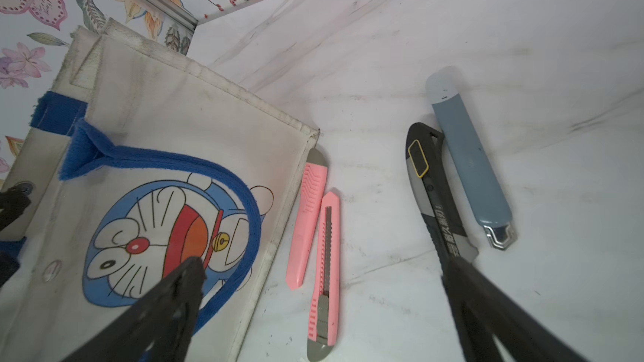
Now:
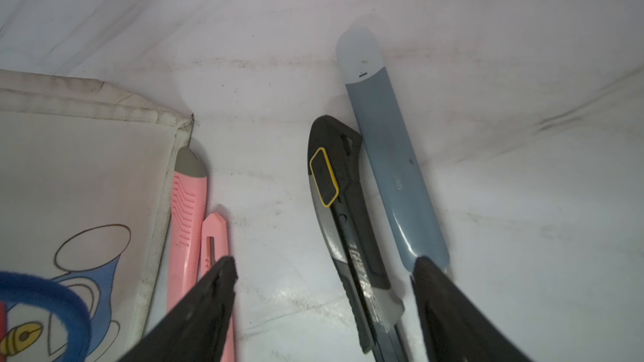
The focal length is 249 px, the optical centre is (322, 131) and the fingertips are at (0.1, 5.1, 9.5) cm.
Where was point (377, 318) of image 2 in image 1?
[457, 253]
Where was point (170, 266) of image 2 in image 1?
[295, 228]
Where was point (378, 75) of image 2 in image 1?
[454, 98]
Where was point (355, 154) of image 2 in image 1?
[439, 147]
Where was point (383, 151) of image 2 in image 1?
[459, 143]
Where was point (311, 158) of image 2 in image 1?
[409, 146]
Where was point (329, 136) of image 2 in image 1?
[421, 134]
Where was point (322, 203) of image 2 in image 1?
[416, 174]
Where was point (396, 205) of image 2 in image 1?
[470, 178]
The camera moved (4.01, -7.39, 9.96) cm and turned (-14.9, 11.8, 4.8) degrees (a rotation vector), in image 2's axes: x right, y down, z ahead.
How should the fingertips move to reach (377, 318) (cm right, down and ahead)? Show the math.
Same point in image 1: (457, 253)
Lens distortion: small
Corrected for the turn = (457, 253) rotated by (14.9, -11.8, -4.8) degrees = (395, 166)
Shift in y = 166 - 318 = -152 px
Pixels from centre = 166 - 131 = 35 px
Depth = (focal length × move down - pixels from centre × move ahead) / shift = (249 × (-7.39) - 35 × 9.96) / (-152) = (-1840.11 - 348.6) / (-152) = -2188.71 / (-152) = 14.4 cm
Right of the camera ≈ 3.2 cm
Down from the camera ≈ 10.1 cm
From the fingertips = (right, down, depth) - fingertips = (3.2, 10.1, 14.4) - (0.1, 5.1, 9.5) = (3.1, 5.0, 4.9) cm
If I closed now, would that point be between the fingertips? no
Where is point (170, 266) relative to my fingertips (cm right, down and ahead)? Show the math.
Same point in image 1: (295, 228)
Lens distortion: small
Corrected for the turn = (295, 228) rotated by (14.9, -11.8, -4.8) degrees = (250, 165)
Shift in y = 165 - 266 = -101 px
Pixels from centre = 165 - 131 = 34 px
Depth = (focal length × move down - pixels from centre × move ahead) / shift = (249 × (-7.39) - 34 × 9.96) / (-101) = (-1840.11 - 338.64) / (-101) = -2178.75 / (-101) = 21.6 cm
Right of the camera ≈ -13.2 cm
Down from the camera ≈ 10.9 cm
From the fingertips = (right, down, depth) - fingertips = (-13.2, 10.9, 21.6) - (0.1, 5.1, 9.5) = (-13.3, 5.8, 12.1) cm
If I closed now, would that point be between the fingertips? no
